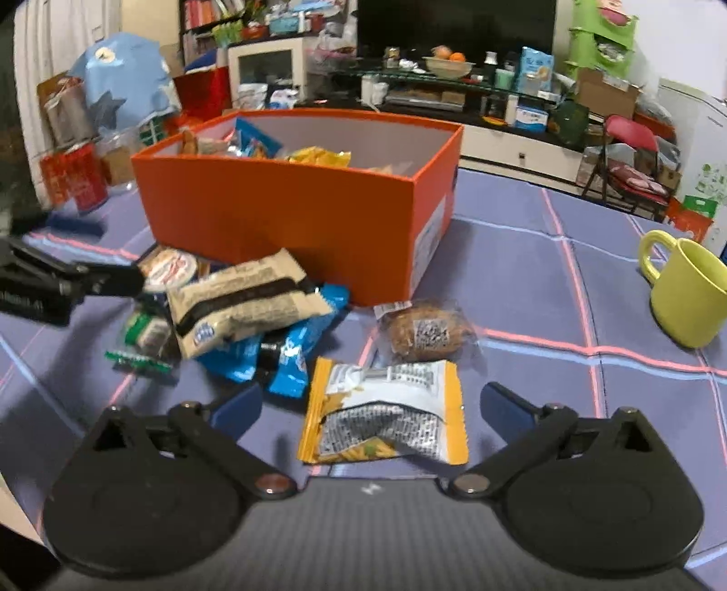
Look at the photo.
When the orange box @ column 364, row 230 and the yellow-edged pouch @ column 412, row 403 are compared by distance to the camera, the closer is the yellow-edged pouch.
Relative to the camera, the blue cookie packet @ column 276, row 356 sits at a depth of 18.1 cm.
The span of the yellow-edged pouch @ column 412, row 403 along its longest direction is 8.0 cm.
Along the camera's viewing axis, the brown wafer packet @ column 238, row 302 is 18.0 cm out.
